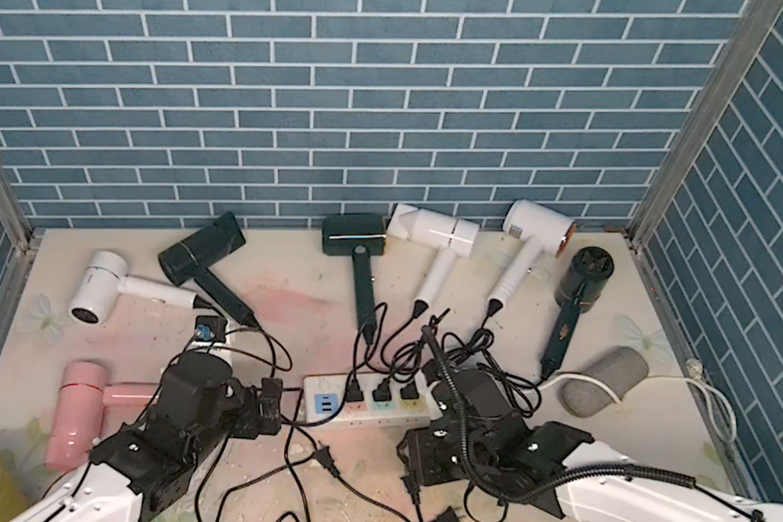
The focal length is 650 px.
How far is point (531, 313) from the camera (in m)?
1.120
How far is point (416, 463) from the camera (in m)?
0.787
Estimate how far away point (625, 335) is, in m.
1.101
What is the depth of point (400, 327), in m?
1.083
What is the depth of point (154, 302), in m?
1.105
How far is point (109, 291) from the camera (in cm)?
109.3
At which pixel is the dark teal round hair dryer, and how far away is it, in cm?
(580, 289), 107.3 cm
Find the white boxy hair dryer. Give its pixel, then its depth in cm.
(433, 276), 112.9 cm
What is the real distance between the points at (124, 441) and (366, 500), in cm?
41.0
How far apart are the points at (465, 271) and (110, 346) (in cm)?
63.1
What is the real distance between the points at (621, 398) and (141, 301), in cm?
78.6
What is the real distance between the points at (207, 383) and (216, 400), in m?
0.028
